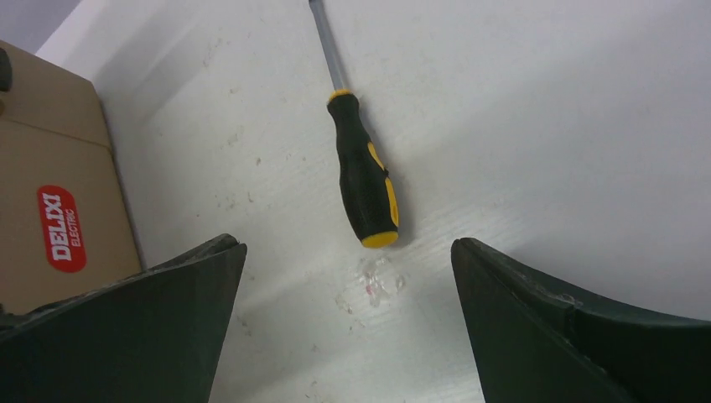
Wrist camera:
distance from the surface at (209,310) to the screwdriver seen at (365,180) ... 10.8 cm
the red label seen at (60,229) camera depth ... 26.0 cm
the screwdriver seen at (365,180) distance from viewpoint ... 19.9 cm
depth to the surface at (90,159) ... 32.7 cm
deeper of the surface at (358,348) and the surface at (599,248) ... The surface at (358,348)
the surface at (472,295) depth (from camera) ... 12.8 cm
